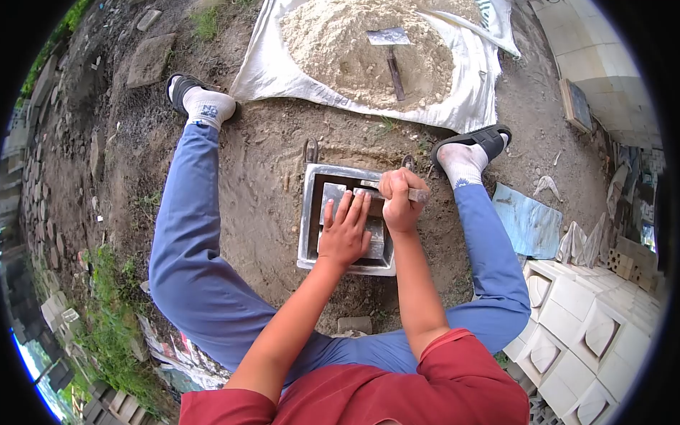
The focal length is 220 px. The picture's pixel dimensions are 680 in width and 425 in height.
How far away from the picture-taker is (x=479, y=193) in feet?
1.61

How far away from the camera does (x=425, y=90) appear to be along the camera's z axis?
539 mm

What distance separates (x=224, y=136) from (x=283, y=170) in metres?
0.21

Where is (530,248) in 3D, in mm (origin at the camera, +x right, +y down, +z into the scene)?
(805, 140, 661)

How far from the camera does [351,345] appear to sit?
44.7 cm

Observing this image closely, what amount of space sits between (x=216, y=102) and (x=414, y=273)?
60.3 cm

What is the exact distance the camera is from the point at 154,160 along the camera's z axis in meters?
0.53

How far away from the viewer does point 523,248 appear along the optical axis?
2.124 ft

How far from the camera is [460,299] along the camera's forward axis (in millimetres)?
713

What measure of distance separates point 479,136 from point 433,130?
0.14 metres

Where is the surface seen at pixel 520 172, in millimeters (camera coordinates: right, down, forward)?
(706, -164, 640)

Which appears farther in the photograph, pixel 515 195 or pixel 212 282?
pixel 515 195

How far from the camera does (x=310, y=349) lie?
39.7 centimetres

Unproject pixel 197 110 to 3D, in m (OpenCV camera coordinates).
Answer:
(-0.342, -0.251, 0.412)

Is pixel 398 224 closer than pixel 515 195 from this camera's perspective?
Yes

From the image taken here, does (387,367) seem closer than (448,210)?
Yes

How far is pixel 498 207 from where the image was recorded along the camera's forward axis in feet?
2.15

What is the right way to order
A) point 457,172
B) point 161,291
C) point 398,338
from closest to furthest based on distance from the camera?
point 161,291 → point 398,338 → point 457,172

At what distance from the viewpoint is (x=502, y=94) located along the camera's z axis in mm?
581

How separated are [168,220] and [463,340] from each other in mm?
546

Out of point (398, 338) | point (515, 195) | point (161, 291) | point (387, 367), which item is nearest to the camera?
point (161, 291)

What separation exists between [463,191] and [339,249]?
1.176 ft

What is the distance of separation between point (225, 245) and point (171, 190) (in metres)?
0.32
